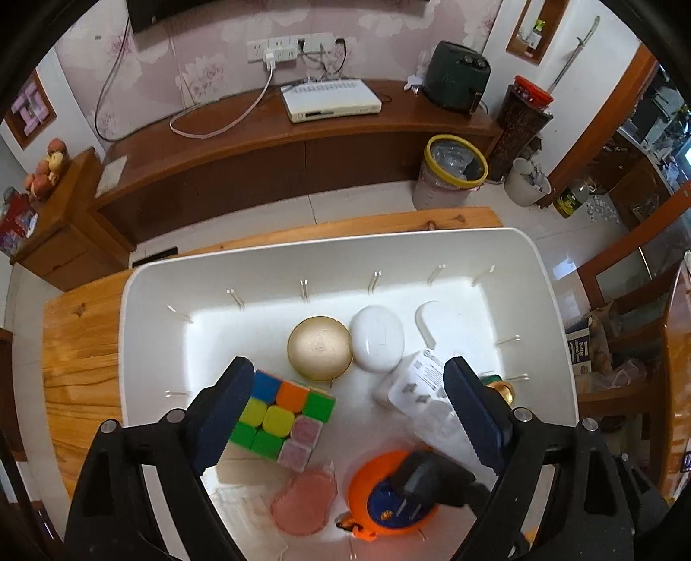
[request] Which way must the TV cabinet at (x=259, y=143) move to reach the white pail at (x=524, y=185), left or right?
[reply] right
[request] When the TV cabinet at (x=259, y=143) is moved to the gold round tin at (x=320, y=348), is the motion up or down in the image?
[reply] down
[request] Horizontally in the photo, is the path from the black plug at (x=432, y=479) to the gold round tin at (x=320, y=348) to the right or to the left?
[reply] left
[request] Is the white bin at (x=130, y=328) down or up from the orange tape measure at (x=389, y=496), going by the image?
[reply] up
